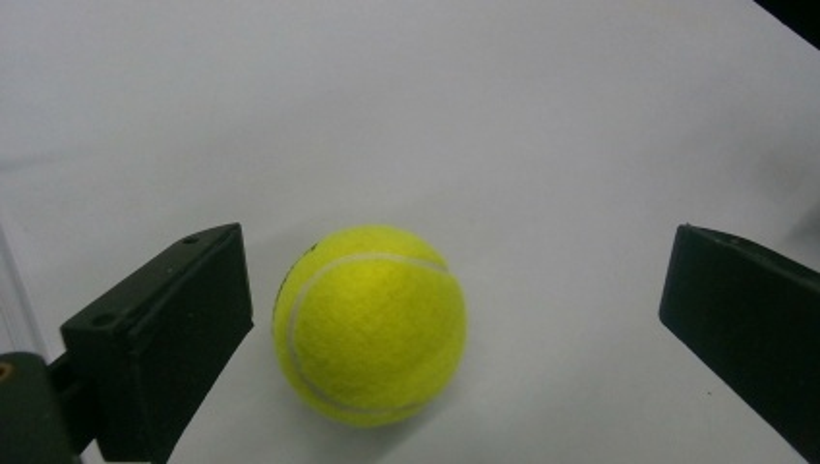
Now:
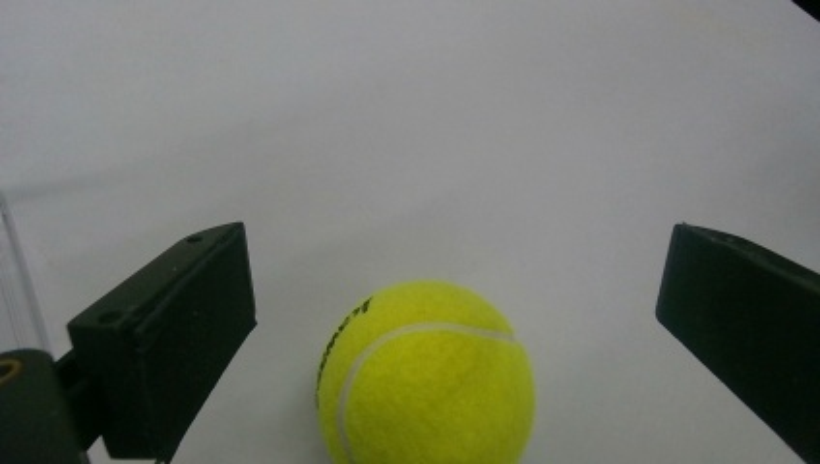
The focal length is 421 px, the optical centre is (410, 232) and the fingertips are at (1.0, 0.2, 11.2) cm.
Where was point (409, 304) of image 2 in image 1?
[349, 240]
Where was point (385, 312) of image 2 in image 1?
[329, 247]
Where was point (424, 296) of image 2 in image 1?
[363, 233]
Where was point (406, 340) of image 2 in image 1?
[344, 267]
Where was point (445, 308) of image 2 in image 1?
[381, 241]
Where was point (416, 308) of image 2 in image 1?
[355, 242]
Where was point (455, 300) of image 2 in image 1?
[391, 236]
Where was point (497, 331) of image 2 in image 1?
[429, 261]
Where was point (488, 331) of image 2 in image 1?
[419, 261]
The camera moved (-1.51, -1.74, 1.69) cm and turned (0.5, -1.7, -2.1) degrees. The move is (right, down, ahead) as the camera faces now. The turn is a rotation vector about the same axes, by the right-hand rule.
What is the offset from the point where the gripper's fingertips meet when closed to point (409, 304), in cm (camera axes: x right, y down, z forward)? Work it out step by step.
Match in image 1: (349, 240)
Lens distortion: small
Corrected for the turn = (349, 240) rotated by (-0.5, 1.7, 2.1) degrees = (361, 242)
Shift in y = 242 - 304 = -62 px
Pixels from centre = 242 - 232 = 10 px
Depth = (focal length * move down - pixels from centre * move ahead) / shift = (421 * (-1.74) - 10 * 1.69) / (-62) = (-732.54 - 16.9) / (-62) = -749.44 / (-62) = 12.1 cm
Right of the camera = (x - centre x) * depth / focal length = (409 - 410) * 12.1 / 421 = 0.0 cm
Down from the camera = (y - centre y) * depth / focal length = (304 - 232) * 12.1 / 421 = 2.1 cm
From the fingertips = (right, down, depth) - fingertips = (0.0, 2.1, 12.1) - (1.0, 0.2, 11.2) = (-1.0, 1.9, 0.9) cm
If I closed now, would that point be between the fingertips? no
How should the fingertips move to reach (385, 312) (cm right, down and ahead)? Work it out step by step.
Match in image 1: (329, 247)
Lens distortion: small
Corrected for the turn = (329, 247) rotated by (-0.5, 1.7, 2.1) degrees = (341, 248)
Shift in y = 248 - 312 = -64 px
Pixels from centre = 248 - 232 = 16 px
Depth = (focal length * move down - pixels from centre * move ahead) / shift = (421 * (-1.74) - 16 * 1.69) / (-64) = (-732.54 - 27.04) / (-64) = -759.58 / (-64) = 11.9 cm
Right of the camera = (x - centre x) * depth / focal length = (385 - 410) * 11.9 / 421 = -0.7 cm
Down from the camera = (y - centre y) * depth / focal length = (312 - 232) * 11.9 / 421 = 2.3 cm
From the fingertips = (right, down, depth) - fingertips = (-0.7, 2.3, 11.9) - (1.0, 0.2, 11.2) = (-1.7, 2.1, 0.7) cm
If I closed now, would that point be between the fingertips? no
